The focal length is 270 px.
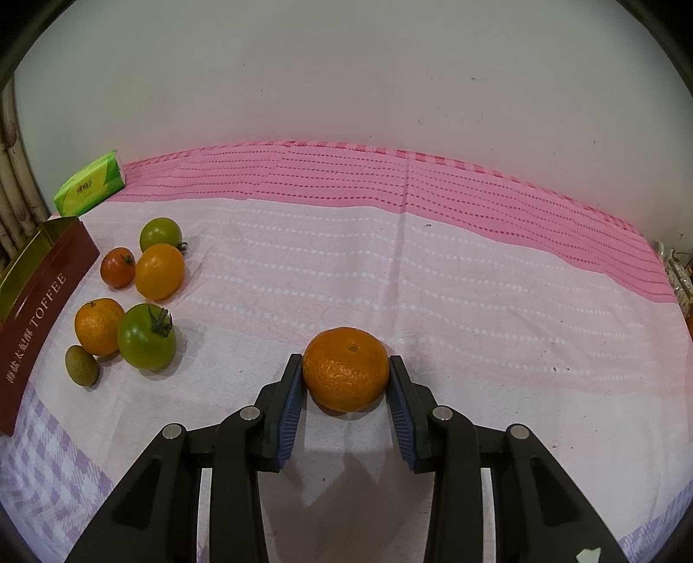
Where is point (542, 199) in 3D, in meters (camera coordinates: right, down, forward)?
(0.247, -0.117, 0.250)

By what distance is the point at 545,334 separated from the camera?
0.451 feet

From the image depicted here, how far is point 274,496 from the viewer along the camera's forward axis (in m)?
0.087

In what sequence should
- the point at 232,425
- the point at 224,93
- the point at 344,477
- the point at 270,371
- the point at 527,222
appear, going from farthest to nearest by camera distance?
1. the point at 224,93
2. the point at 527,222
3. the point at 270,371
4. the point at 344,477
5. the point at 232,425

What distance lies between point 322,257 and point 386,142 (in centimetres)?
22.1

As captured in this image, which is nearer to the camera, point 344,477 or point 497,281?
point 344,477

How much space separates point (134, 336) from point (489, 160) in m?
0.397

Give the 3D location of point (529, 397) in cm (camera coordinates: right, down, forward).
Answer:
(10.1, 5.7, 11.3)

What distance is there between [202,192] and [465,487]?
311 millimetres

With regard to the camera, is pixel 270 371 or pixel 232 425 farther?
pixel 270 371

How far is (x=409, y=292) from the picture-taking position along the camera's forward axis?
158 millimetres

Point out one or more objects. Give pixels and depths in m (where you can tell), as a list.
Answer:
- kiwi (81, 365)
- orange mandarin (345, 368): 0.099 m
- small red tomato (117, 267): 0.146 m

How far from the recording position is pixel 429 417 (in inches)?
2.96

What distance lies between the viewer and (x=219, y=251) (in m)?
0.183

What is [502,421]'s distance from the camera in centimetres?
10.6

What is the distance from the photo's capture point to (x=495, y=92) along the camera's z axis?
0.213m

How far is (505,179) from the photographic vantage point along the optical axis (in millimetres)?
270

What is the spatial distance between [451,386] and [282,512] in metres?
0.099
